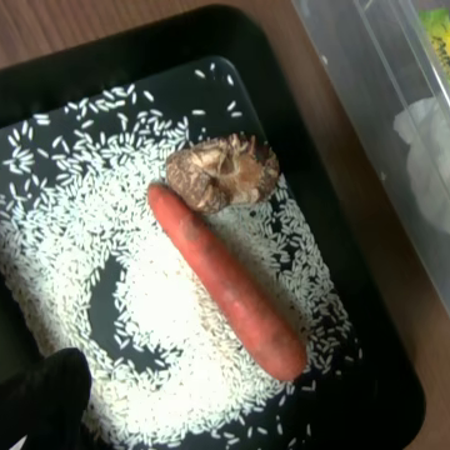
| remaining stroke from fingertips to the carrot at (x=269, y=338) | 103 millimeters. |
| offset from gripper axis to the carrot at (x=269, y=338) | 6 millimeters to the left; 81 millimeters down. |
